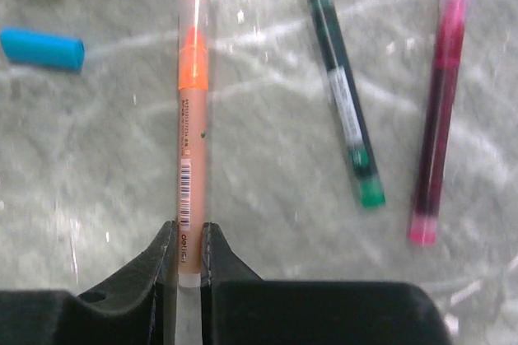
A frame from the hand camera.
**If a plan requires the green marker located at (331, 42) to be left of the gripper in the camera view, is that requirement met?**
No.

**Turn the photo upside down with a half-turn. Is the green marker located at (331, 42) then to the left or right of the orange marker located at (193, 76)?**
Left.

